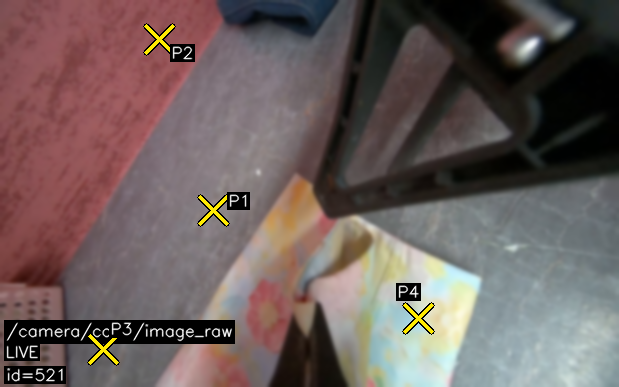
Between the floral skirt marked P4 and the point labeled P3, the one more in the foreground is the floral skirt marked P4.
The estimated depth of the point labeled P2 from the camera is 38.5 cm.
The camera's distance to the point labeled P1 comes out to 29.0 cm.
